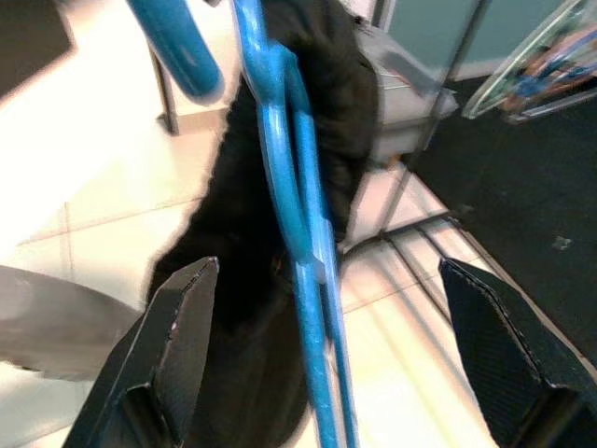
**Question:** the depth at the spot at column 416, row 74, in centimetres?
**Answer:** It's about 102.7 cm away.

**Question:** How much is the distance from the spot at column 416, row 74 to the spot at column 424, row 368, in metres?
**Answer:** Just about 0.765 m.

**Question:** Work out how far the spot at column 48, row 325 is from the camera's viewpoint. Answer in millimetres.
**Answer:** Roughly 431 mm from the viewpoint.

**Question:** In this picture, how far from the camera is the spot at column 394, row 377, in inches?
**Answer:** Close to 36.1 in.

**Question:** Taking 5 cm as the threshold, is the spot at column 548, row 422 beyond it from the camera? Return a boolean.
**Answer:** True

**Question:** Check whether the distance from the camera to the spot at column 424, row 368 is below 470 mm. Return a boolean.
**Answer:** False

